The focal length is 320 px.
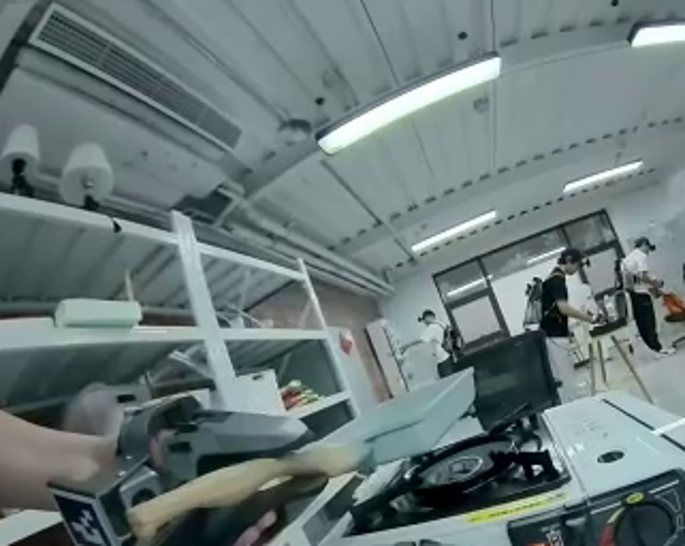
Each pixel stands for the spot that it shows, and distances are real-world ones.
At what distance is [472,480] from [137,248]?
141.8 centimetres

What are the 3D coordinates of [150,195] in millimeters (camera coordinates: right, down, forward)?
(-1166, -515, 1992)

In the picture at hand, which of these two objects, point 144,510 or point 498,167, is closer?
point 144,510

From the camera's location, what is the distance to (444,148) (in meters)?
3.123

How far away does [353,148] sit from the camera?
9.225 ft

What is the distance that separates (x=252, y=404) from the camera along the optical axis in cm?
127.0

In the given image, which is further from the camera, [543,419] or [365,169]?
[365,169]

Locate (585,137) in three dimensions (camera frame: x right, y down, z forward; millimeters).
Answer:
(2735, -1839, 3261)

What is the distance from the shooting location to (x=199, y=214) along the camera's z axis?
234.7 cm

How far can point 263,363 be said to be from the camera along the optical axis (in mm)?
2155

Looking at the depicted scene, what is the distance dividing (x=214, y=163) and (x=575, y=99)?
3.148 meters

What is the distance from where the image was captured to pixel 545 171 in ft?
11.831

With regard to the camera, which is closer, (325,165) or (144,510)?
(144,510)

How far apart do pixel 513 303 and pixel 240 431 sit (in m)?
4.636

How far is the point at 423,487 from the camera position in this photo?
0.850 ft

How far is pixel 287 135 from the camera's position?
6.482 feet

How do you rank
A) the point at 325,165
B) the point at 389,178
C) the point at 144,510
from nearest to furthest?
the point at 144,510 → the point at 325,165 → the point at 389,178

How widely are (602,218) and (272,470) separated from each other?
5.591m

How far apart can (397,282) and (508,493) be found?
454.0 centimetres

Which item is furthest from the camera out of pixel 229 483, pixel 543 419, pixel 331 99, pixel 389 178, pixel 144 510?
pixel 389 178

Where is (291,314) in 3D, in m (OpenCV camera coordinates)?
(-0.370, 0.287, 2.362)

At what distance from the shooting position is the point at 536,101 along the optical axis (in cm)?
265.5

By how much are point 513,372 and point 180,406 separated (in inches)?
62.60
